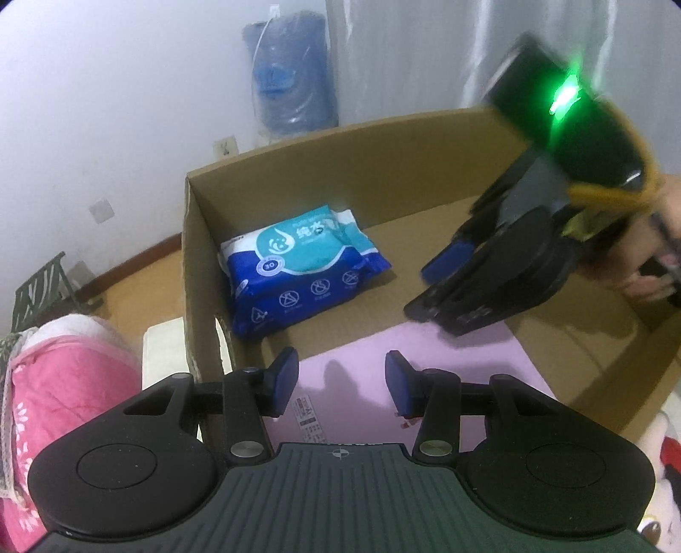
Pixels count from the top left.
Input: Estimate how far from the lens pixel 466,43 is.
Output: 294 mm
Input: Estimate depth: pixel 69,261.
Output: 796 mm
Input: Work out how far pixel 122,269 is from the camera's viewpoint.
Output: 944 mm
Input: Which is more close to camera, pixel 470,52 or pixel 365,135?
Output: pixel 365,135
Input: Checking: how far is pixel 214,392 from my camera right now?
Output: 95 mm
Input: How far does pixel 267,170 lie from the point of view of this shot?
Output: 212 mm
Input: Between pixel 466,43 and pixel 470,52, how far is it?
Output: 13 mm
